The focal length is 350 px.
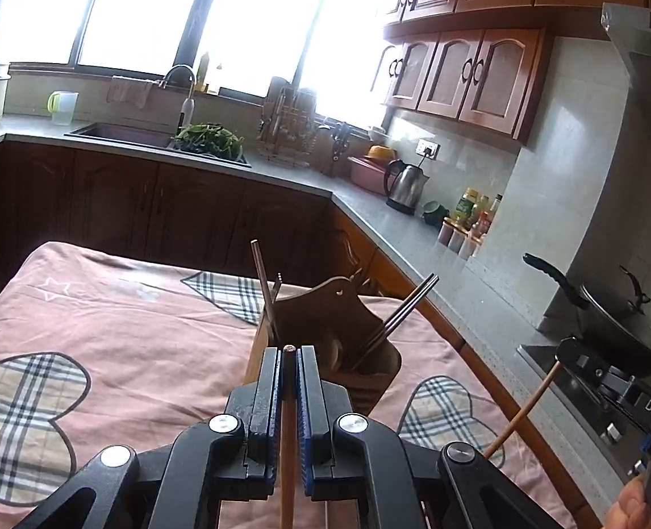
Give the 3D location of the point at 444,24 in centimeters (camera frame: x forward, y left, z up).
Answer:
(117.6, -53.8, 100.8)

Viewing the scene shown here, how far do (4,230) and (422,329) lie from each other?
5.251ft

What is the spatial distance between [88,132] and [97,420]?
1.42m

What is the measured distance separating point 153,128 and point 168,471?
1.84m

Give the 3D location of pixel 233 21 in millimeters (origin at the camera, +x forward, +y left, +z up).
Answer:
(1592, 479, 1385)

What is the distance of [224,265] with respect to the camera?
1.46 meters

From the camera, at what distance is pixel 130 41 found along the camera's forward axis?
56.84 inches

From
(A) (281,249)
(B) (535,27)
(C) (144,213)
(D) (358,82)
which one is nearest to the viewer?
(B) (535,27)

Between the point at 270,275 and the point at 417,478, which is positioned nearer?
the point at 417,478

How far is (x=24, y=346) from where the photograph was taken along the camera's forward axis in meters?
0.30

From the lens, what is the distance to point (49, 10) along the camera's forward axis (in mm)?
1123

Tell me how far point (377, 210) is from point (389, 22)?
1007mm

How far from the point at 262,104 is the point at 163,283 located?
1.47 m

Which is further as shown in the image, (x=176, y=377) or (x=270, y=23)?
(x=270, y=23)

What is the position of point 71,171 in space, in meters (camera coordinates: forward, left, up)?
(1.045, 0.956, 0.364)

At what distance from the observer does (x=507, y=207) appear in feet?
3.31

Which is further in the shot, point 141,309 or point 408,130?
point 408,130

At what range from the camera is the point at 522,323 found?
2.751ft

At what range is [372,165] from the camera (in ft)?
5.80

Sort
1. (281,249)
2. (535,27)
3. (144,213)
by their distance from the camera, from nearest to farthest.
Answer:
(535,27)
(144,213)
(281,249)

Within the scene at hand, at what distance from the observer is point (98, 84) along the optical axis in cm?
134.2

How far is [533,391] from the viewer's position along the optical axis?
1.760 feet

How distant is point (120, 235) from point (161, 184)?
0.28 metres
